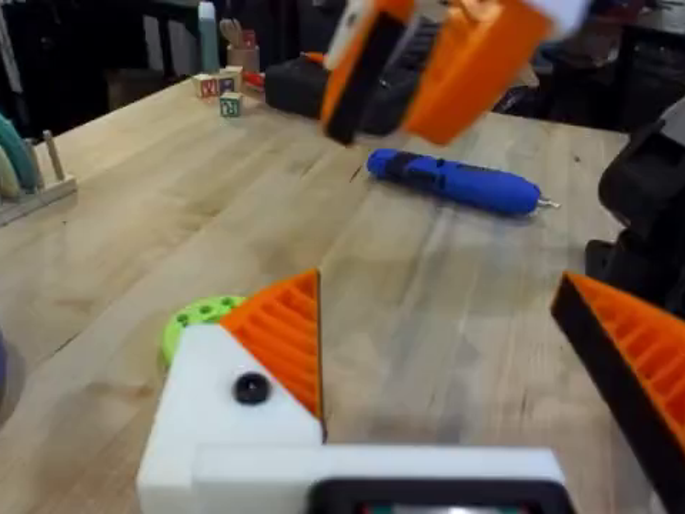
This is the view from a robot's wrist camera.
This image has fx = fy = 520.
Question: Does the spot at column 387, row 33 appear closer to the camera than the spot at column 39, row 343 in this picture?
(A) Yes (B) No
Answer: A

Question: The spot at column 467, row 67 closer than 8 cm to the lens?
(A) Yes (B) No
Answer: B

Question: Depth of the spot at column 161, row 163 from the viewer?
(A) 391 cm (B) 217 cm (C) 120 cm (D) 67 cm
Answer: D

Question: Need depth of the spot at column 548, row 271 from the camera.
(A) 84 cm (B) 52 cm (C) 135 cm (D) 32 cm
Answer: B

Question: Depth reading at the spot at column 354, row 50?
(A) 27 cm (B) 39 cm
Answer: A

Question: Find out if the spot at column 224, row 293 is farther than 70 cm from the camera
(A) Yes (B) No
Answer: B

